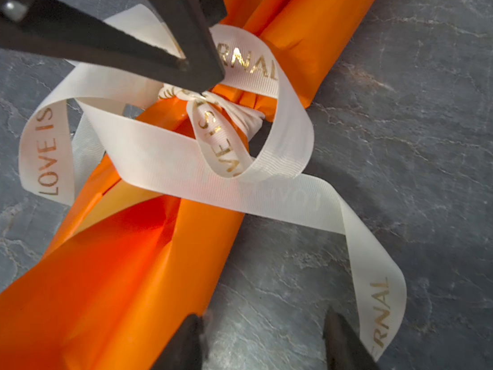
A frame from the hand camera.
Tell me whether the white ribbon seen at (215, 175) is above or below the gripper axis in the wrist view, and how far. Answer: Up: 2.3 cm
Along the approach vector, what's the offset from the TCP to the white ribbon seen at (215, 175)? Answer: About 5.2 cm
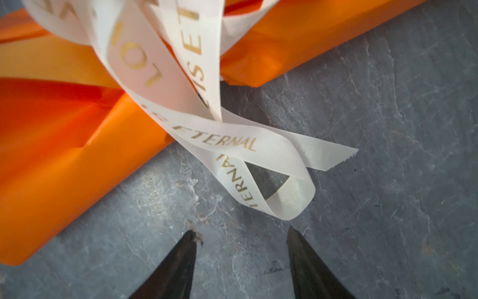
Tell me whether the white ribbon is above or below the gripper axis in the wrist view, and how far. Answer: Up: 8.8 cm
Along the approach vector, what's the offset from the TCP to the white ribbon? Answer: About 0.9 cm
